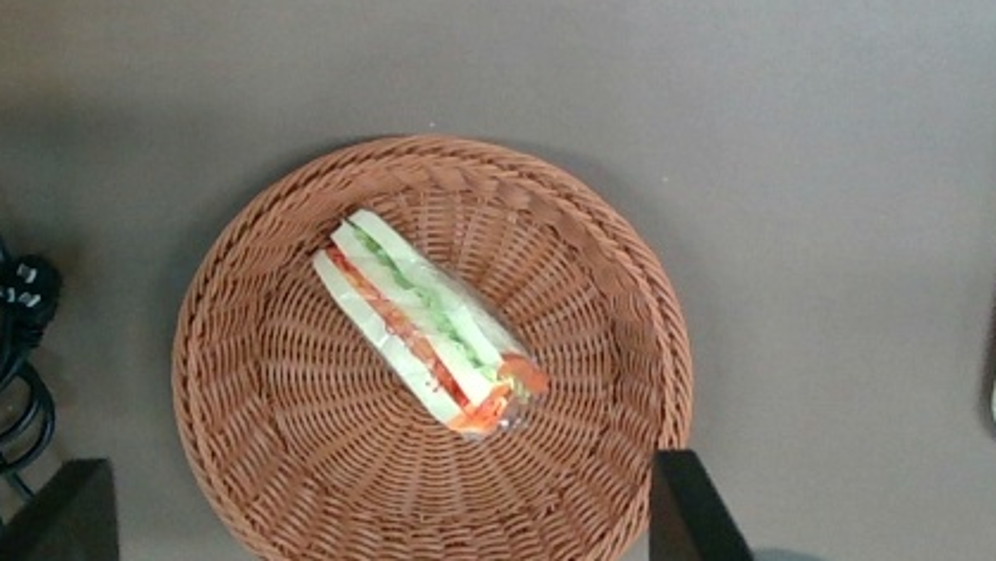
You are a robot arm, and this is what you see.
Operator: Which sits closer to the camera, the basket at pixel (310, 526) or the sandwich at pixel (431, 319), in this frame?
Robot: The sandwich
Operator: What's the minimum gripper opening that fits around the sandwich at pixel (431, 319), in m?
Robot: ~0.056 m
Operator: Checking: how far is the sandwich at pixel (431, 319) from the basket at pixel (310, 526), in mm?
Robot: ~186 mm
